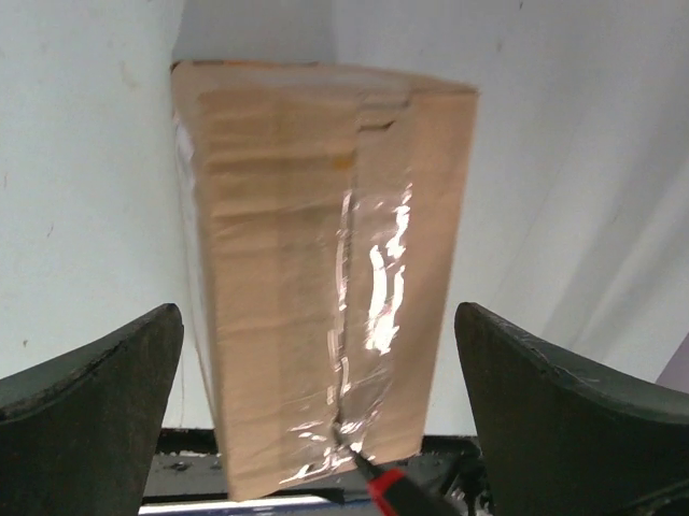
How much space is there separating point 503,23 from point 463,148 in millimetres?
188

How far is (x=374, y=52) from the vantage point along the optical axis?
0.271 meters

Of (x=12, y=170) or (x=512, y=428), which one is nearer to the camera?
(x=512, y=428)

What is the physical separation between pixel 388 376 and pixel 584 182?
310mm

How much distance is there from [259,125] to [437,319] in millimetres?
114

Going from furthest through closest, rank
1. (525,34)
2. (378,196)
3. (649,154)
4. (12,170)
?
1. (649,154)
2. (525,34)
3. (12,170)
4. (378,196)

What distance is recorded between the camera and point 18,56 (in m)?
0.193

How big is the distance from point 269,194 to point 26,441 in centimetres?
9.4

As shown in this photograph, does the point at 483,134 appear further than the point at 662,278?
No

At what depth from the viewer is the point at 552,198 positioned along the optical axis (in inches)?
15.86

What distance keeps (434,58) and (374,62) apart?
0.145 feet

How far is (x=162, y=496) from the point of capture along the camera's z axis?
0.328 metres

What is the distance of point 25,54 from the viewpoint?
0.194m

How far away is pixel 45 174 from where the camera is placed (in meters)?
0.215

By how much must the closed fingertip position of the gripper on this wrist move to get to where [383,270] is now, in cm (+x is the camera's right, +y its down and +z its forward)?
(2.4, -1.3, 2.8)

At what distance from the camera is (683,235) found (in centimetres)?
54.0

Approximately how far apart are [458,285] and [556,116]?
0.500 feet

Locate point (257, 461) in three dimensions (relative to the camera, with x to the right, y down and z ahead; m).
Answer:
(-0.037, 0.086, 0.192)

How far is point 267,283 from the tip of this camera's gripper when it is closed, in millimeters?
22

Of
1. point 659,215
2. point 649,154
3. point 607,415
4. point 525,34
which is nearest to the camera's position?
point 607,415

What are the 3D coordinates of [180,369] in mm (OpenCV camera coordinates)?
(-107, 72, 295)

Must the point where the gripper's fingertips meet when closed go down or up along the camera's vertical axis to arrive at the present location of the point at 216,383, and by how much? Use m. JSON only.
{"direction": "down", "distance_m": 0.029}

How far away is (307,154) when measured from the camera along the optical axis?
0.145 m

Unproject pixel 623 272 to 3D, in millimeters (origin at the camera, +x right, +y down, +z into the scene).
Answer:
(303, 16, 512)

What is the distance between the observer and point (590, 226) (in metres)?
0.446

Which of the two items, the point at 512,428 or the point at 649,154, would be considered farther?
the point at 649,154

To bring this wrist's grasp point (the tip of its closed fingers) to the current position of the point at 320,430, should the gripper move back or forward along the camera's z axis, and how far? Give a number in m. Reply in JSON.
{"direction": "forward", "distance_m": 0.048}
